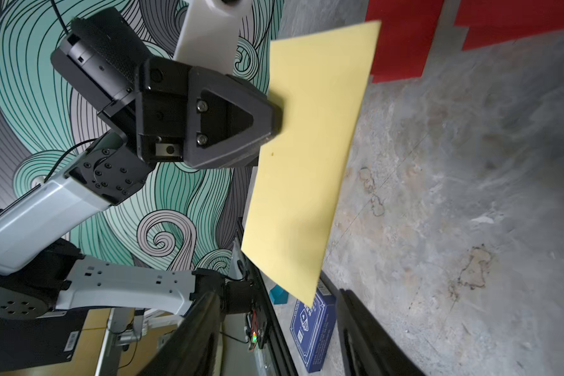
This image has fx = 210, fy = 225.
### Does the red paper located at 409,13 fall inside a 20 cm radius around the gripper's fingertips?
No

### Which way across the photo must the yellow paper located at 320,65 be dragged so that it reaches the red paper located at 409,13? Answer right or left.
Right

### With respect to the yellow paper located at 320,65, where is the red paper located at 409,13 in depth from the camera: closer or farther?
Farther

